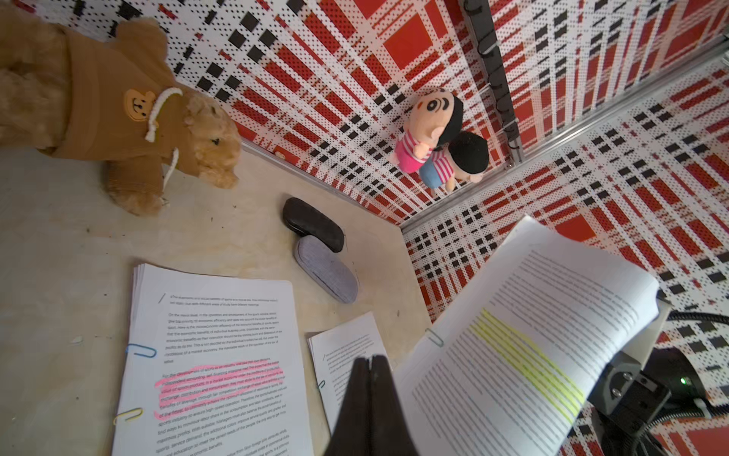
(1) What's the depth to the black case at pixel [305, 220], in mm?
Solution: 496 mm
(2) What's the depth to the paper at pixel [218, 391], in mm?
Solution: 291 mm
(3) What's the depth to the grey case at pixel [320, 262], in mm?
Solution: 474 mm
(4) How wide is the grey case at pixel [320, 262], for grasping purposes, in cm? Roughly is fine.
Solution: 6 cm
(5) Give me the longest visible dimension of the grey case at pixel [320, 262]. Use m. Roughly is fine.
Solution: 0.16 m
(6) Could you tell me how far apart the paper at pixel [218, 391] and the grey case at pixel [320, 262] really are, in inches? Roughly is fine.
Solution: 9 in
